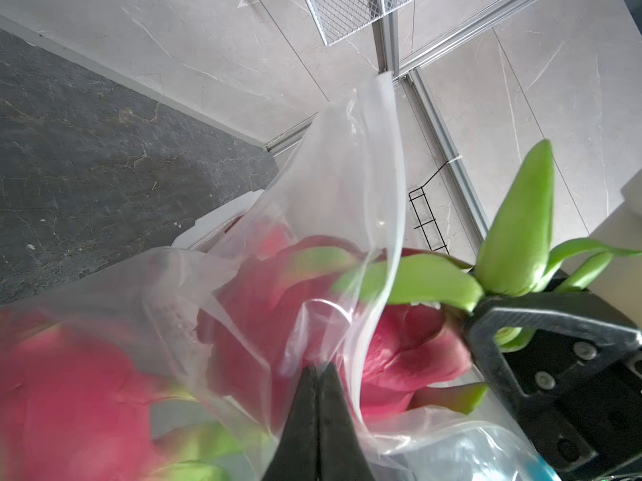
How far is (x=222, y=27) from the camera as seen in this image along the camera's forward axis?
0.419 m

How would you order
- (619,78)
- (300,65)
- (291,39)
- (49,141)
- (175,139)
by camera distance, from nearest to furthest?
(49,141), (175,139), (291,39), (300,65), (619,78)

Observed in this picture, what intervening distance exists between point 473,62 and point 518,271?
2.709 feet

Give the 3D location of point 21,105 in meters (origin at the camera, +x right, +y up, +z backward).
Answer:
(-0.303, 0.128, -0.264)

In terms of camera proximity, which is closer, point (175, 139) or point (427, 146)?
point (175, 139)

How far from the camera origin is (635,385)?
0.113 metres

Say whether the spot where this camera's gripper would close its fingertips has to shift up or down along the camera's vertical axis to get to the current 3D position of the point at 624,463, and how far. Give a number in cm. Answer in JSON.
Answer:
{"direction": "down", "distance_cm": 3.6}

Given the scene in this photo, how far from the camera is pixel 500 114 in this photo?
27.72 inches

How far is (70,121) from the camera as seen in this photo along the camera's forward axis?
30.3 cm

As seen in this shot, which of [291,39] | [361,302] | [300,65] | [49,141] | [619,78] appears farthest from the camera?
[619,78]

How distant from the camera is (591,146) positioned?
66.0 centimetres

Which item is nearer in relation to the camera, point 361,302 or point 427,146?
point 361,302

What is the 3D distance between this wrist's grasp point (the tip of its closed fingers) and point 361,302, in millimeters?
30

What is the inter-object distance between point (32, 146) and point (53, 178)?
3.3 centimetres

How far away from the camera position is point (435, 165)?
77.5 cm

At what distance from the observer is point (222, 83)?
0.532 meters

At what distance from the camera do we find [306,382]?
0.083 metres

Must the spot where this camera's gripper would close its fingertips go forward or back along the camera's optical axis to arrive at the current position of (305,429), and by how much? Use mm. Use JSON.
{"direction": "back", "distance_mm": 30}

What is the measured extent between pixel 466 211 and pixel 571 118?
12.32 inches

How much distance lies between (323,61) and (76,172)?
1.728ft

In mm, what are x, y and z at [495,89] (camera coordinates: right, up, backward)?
(461, 374, -699)

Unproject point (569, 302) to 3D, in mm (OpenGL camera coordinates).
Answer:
(97, -23, -107)

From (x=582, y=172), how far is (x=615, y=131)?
108 mm

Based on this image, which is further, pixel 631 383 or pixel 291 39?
pixel 291 39

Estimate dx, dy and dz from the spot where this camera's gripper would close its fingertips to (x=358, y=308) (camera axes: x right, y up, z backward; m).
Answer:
(0.014, 0.023, -0.003)

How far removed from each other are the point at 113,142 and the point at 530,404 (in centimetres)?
46.6

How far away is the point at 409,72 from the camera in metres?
0.737
